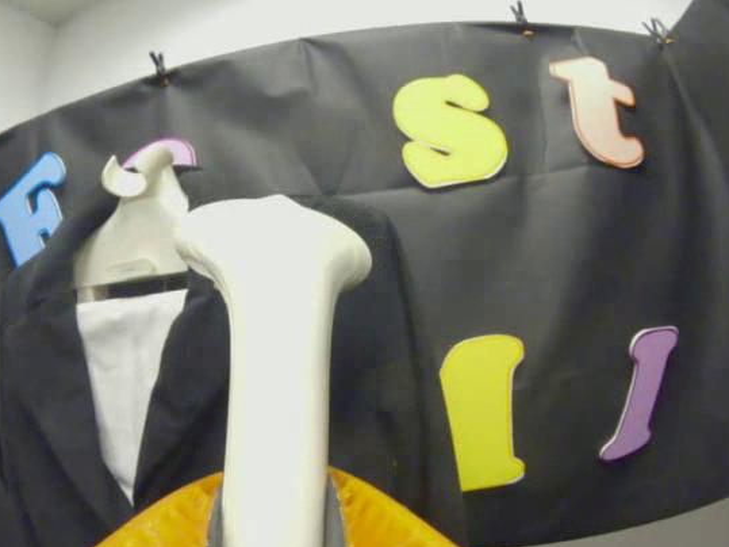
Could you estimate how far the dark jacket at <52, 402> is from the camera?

259 mm

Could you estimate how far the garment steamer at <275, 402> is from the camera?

117 mm

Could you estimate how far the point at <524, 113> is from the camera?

731 mm

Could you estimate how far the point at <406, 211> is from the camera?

717 mm

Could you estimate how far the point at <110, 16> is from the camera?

1161 mm

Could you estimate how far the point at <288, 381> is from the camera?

123 mm

